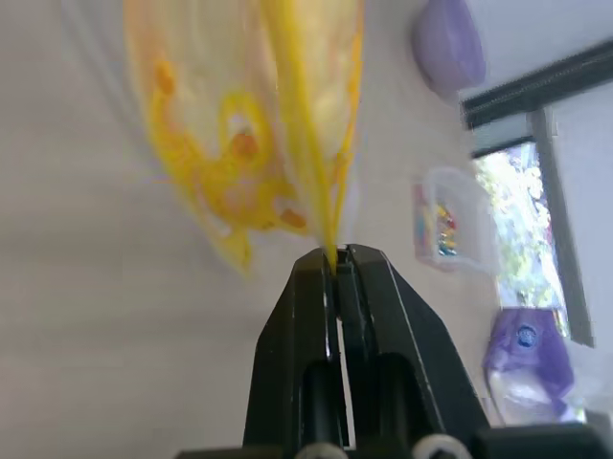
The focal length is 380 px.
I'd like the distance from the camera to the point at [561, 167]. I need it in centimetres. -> 59.9
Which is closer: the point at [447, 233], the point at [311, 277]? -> point at [311, 277]
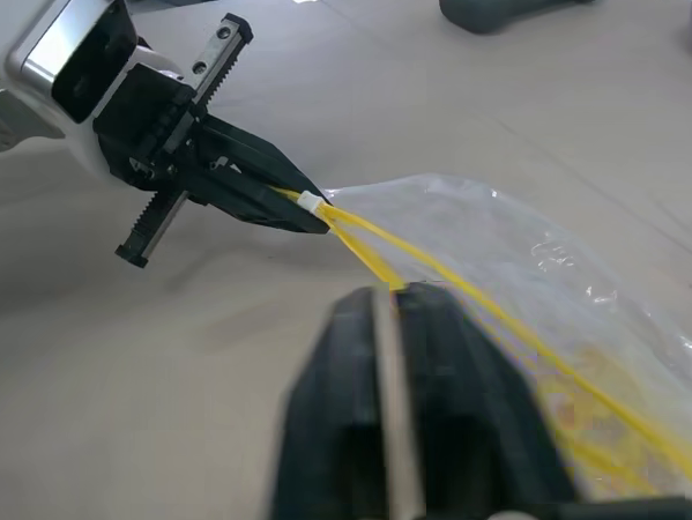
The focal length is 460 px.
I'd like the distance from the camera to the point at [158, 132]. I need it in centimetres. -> 21.1
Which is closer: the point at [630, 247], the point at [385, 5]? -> point at [630, 247]
